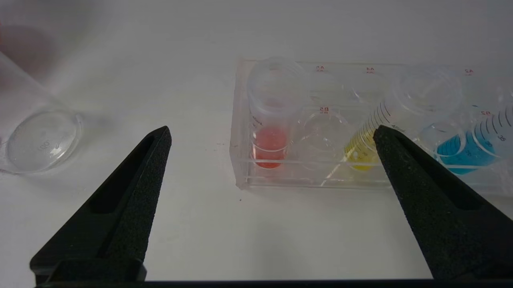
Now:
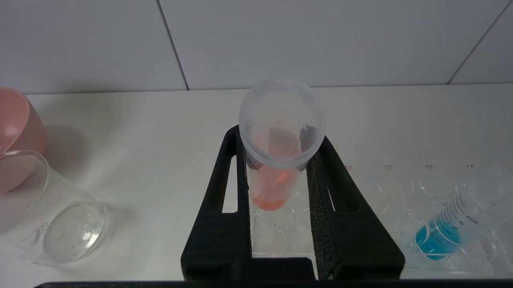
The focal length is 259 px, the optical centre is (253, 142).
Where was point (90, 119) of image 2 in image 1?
[55, 18]
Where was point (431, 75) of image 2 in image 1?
out of view
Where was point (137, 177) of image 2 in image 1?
[114, 84]
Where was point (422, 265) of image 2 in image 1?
hidden
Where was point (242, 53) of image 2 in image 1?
out of view
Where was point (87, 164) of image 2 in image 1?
[54, 68]
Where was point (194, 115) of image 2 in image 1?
[181, 17]
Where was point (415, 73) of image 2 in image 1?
out of view
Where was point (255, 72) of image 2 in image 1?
out of view
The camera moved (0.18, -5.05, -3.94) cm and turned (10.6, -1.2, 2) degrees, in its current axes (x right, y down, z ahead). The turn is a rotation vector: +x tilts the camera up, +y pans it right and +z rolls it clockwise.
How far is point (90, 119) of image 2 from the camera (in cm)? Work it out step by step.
Match in image 1: (55, 18)
Lens distortion: small
With the camera's turn undone = (55, 18) rotated by (-10.6, 1.2, -2) degrees = (73, 80)
Shift in y = 80 - 119 = -39 px
Pixels from centre = 80 - 142 = -62 px
Depth = (focal length * move down - pixels from centre * move ahead) / shift = (259 * (-5.05) - (-62) * (-3.94)) / (-39) = (-1307.95 - 244.28) / (-39) = -1552.23 / (-39) = 39.8 cm
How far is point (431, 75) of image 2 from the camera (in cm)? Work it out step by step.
Match in image 1: out of view, so can't triangulate
Estimated depth: about 38.4 cm
